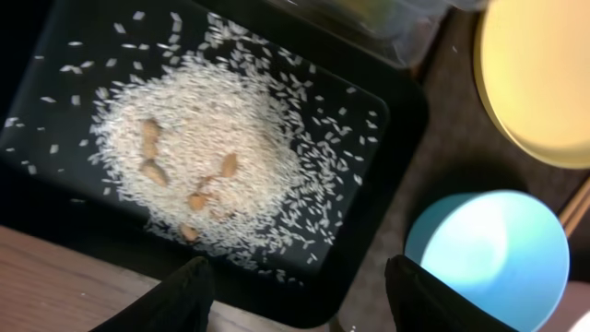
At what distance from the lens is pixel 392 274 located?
9.4cm

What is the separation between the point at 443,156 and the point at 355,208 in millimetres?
87

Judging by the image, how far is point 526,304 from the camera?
0.232m

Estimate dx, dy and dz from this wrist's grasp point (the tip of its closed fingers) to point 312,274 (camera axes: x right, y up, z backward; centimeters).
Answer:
(1.3, -5.5, -15.1)

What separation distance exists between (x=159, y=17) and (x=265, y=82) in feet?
0.283

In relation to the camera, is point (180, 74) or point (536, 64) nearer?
point (180, 74)

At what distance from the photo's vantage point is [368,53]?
19.3 cm

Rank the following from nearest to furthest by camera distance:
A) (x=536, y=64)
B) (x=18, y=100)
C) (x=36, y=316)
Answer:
(x=18, y=100), (x=36, y=316), (x=536, y=64)

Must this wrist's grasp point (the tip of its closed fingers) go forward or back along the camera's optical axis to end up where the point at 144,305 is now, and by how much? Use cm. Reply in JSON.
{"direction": "back", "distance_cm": 3.3}

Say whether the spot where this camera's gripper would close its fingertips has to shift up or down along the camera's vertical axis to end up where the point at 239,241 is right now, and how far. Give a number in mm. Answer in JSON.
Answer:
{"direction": "down", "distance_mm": 24}

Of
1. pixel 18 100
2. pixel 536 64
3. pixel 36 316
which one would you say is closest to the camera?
pixel 18 100

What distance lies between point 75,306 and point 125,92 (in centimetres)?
16.7

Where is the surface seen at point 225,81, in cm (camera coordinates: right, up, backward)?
(-5.2, 6.2, -21.8)

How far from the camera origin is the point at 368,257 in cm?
25.0

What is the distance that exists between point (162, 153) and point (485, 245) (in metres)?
0.275

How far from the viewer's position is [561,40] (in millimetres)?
247

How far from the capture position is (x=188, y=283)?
77 mm

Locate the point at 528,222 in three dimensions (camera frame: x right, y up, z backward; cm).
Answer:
(17.9, -4.3, -22.9)

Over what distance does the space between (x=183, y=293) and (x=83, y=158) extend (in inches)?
7.44

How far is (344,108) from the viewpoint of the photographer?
233mm

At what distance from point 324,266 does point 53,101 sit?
0.233 meters

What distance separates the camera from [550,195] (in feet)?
0.873

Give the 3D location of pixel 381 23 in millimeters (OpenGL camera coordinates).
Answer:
(61, 105, -217)

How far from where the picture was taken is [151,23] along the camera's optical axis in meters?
0.208

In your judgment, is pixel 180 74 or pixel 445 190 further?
pixel 445 190

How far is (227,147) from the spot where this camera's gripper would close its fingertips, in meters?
0.145
